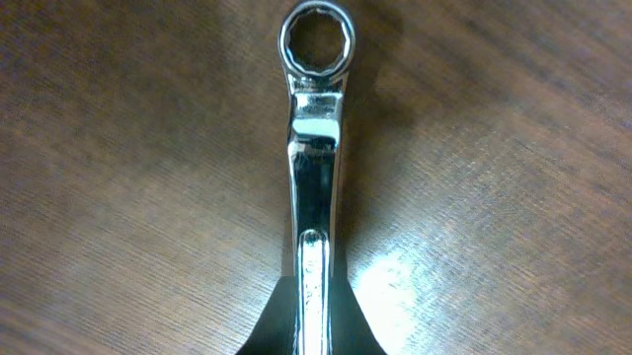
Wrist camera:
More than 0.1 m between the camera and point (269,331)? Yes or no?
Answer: no
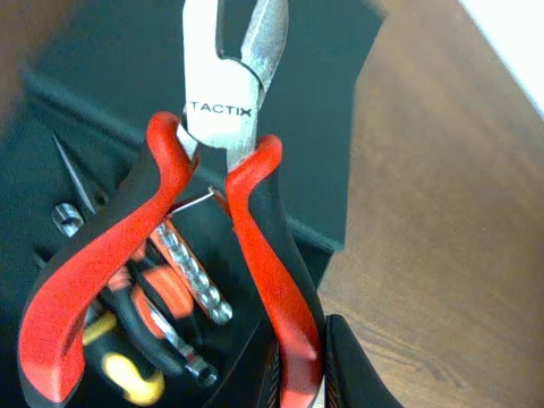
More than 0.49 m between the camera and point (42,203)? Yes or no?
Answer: no
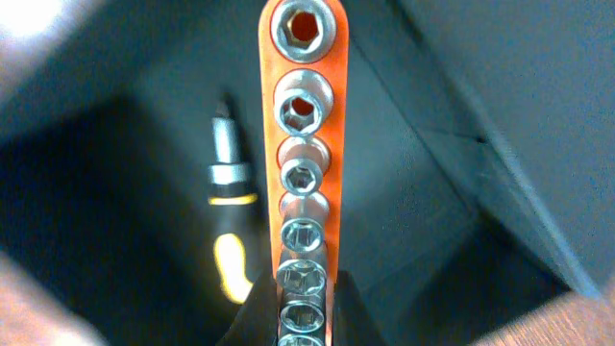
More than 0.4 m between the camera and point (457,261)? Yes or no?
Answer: no
